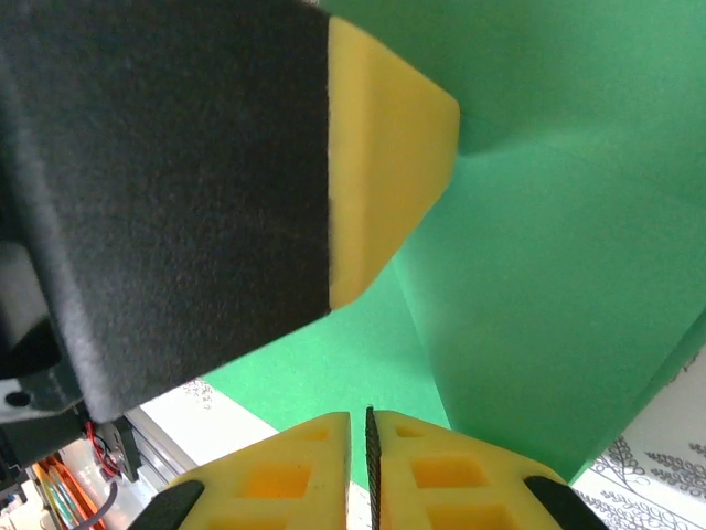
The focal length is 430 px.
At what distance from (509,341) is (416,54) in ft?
0.201

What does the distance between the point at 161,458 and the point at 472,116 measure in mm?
336

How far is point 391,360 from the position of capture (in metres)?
0.117

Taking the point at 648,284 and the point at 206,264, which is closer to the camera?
the point at 206,264

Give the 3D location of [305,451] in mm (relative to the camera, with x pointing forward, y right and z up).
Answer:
(71, -8, -31)

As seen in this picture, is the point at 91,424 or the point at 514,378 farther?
the point at 91,424

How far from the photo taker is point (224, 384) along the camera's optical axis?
0.182 m

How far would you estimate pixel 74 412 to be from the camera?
0.385 metres

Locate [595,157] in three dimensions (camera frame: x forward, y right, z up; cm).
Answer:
(7.1, 3.9, 1.8)

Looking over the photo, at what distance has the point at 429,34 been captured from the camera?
0.268 ft

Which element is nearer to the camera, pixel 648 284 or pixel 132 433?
pixel 648 284

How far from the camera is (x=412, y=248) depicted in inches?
3.90

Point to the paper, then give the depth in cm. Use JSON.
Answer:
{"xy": [552, 244], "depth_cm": 7.9}

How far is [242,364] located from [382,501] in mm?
109

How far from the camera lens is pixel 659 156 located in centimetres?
6.5

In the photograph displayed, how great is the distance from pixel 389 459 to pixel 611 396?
4.5cm

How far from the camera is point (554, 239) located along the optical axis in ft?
0.257

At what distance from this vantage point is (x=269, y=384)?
0.523 feet
